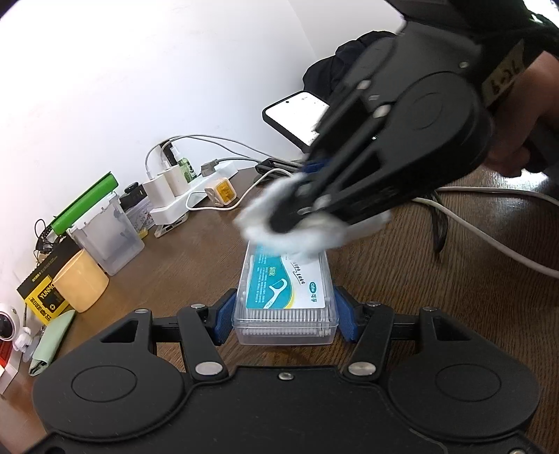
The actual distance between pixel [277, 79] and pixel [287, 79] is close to 59 mm.
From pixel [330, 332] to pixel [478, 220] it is 171 mm.
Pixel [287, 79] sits 1038 mm from the camera.
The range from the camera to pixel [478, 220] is 189 mm.
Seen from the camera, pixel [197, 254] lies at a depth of 352 mm.
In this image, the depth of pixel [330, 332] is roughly 126 mm.
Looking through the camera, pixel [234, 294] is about 140 mm away.
